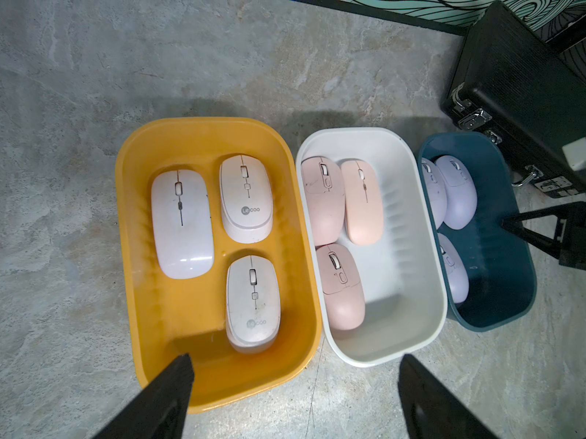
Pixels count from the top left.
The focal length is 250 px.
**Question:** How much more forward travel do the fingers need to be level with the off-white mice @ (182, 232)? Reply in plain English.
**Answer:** Projected onto the approach axis, the distance from the fingertips to the off-white mice @ (182, 232) comes to 16.2 cm.

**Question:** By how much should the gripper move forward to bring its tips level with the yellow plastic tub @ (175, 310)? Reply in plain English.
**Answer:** In the gripper's forward direction, the gap from the tips to the yellow plastic tub @ (175, 310) measures 13.5 cm.

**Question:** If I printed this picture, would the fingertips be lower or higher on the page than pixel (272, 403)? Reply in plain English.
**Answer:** The fingertips are higher in the picture.

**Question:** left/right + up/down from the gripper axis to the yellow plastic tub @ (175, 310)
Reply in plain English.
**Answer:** To line the gripper up with the yellow plastic tub @ (175, 310) in its own frame, it should move 12.7 cm to the left and 10.8 cm down.

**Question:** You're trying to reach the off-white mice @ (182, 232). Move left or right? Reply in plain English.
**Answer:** To bring the tool in line with the off-white mice @ (182, 232), nudge it left.

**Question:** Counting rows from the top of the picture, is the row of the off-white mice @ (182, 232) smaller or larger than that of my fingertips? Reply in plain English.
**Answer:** The row number is smaller for the off-white mice @ (182, 232).

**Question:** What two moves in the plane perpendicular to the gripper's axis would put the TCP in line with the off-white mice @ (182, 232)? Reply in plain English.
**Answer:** Aligning the claw with the off-white mice @ (182, 232) in the gripper's frame takes 11.5 cm to the left and 3.5 cm down.

